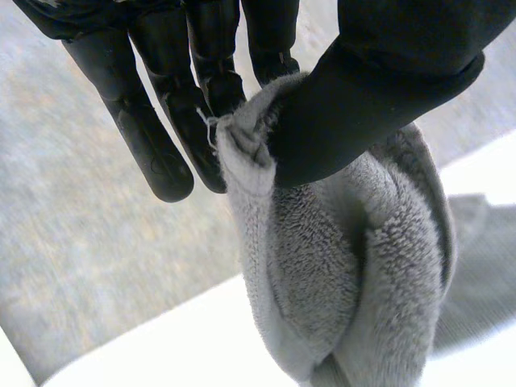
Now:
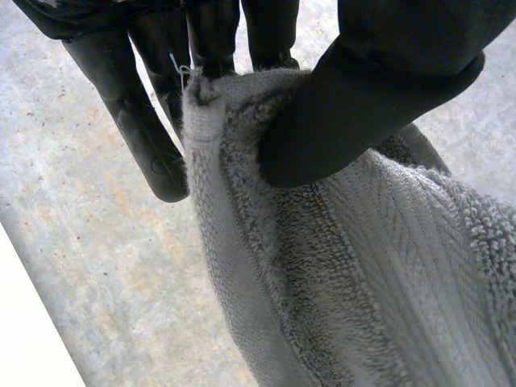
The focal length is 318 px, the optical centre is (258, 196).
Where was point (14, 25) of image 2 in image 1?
out of view
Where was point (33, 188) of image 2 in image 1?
out of view
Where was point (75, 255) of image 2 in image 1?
out of view
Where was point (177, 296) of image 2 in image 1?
[75, 125]
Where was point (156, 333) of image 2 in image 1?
[40, 165]
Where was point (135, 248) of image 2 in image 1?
[18, 50]
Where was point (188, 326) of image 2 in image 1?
[85, 164]
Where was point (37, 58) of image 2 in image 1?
out of view
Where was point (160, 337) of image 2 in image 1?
[45, 170]
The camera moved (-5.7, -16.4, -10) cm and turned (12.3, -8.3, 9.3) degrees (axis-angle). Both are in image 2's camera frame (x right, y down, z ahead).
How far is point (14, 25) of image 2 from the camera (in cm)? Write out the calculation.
Same point in image 1: out of view, so can't triangulate
Depth by eye ≈ 70.8 cm
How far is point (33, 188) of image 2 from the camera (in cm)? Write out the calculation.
Same point in image 1: out of view, so can't triangulate
Depth by eye ≈ 65.1 cm
